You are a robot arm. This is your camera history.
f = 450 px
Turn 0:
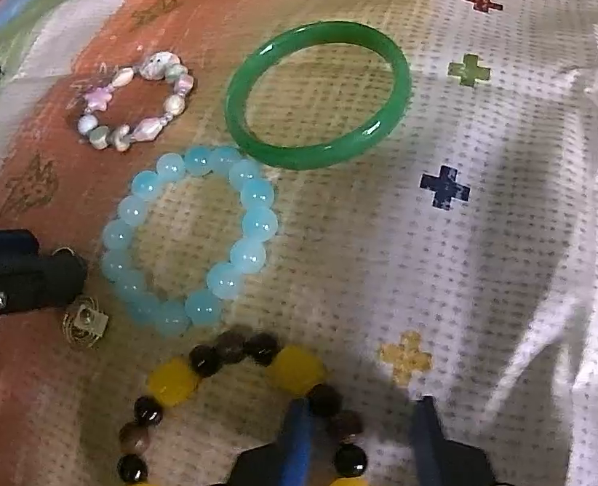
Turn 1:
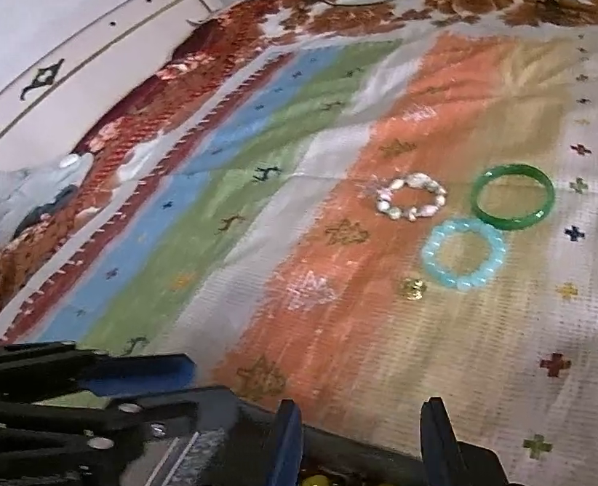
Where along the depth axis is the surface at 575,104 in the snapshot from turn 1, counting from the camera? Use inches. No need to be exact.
16 inches

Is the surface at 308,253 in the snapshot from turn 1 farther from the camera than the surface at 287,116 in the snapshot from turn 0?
Yes

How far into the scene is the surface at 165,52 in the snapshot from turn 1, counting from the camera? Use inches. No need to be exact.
45 inches

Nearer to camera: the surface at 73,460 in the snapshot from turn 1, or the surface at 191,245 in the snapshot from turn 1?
The surface at 73,460 in the snapshot from turn 1

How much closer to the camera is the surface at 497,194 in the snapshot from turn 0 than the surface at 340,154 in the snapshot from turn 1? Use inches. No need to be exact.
14 inches

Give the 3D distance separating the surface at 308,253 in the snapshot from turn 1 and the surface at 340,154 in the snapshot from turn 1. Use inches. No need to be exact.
6 inches

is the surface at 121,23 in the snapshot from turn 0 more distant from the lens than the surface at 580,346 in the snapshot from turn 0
Yes

